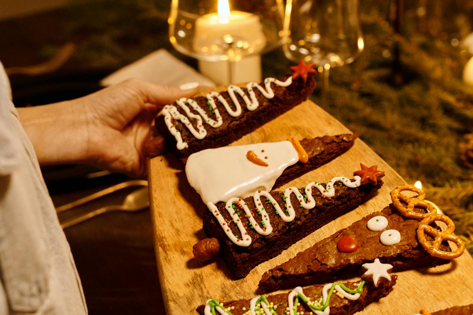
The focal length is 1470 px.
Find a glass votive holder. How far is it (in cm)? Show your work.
Location: (226, 26)
Edge pixels: (168, 26), (282, 26)
Apparent span = 282 − 168 = 114 px
True span ≈ 10.8 cm
Distance = focal length × true span / apparent span = 1470 × 10.8 / 114 = 139.3 cm
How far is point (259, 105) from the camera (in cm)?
124.6
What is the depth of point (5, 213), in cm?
90.5
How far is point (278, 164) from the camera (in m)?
1.16
